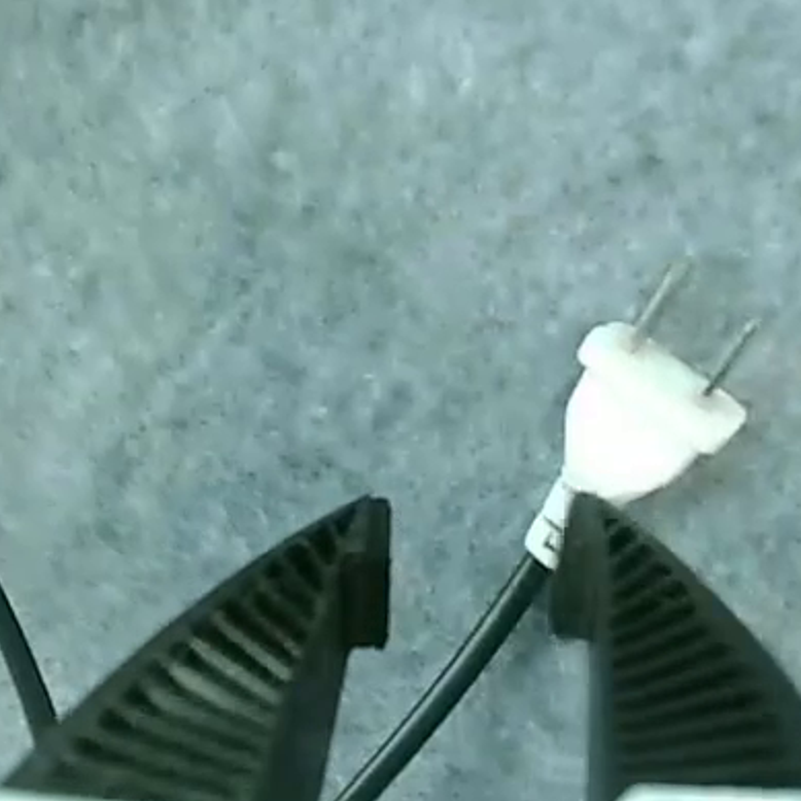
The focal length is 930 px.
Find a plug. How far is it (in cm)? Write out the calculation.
Location: (645, 414)
Endpoints: (579, 356), (676, 476)
Apparent span = √((676 − 579)² + (476 − 356)²) = 154 px
Real span ≈ 2.2 cm
Depth = focal length × real span ÷ apparent span = 930 × 2.2 ÷ 154 = 13.3 cm
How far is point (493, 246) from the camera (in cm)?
14.6
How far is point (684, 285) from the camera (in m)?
0.134
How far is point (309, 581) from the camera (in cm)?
10.8
